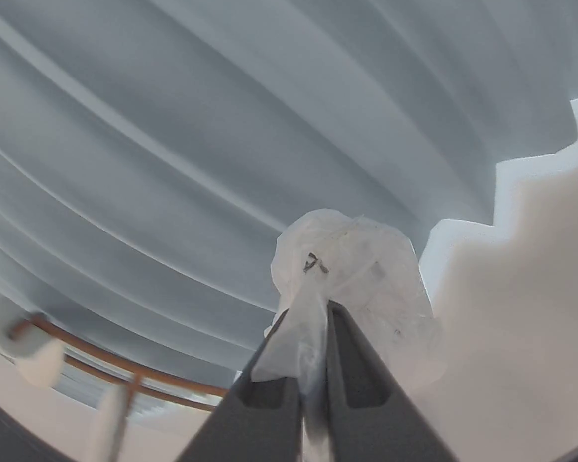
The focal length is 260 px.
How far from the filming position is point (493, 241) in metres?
0.39

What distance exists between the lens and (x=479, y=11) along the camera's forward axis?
0.18m

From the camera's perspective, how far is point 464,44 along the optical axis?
22.4cm

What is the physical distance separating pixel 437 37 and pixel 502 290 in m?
0.40

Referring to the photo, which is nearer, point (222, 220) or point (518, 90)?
point (518, 90)

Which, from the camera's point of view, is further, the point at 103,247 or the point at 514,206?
the point at 103,247

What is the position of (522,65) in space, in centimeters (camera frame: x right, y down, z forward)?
(30.4, -20.1, 20.8)

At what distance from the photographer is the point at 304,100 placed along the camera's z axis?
320 mm

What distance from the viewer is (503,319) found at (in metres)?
0.33

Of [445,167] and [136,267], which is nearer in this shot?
[445,167]

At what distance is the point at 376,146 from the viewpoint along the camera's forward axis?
0.35 m

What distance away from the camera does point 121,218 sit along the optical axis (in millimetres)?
401

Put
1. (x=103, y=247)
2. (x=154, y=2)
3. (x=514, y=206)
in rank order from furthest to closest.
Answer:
1. (x=103, y=247)
2. (x=514, y=206)
3. (x=154, y=2)

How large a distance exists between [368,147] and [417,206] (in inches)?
6.77

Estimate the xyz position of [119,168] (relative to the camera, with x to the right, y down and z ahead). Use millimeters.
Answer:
(-286, -93, 385)

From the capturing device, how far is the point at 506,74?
0.757 ft

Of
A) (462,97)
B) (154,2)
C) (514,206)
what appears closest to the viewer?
(154,2)

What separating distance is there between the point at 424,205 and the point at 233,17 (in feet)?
1.44

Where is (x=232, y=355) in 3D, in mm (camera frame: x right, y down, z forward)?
(-175, 381, 769)

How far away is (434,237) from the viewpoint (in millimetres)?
493

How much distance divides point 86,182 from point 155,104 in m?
0.22

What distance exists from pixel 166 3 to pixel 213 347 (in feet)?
2.65

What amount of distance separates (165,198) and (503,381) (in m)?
0.61
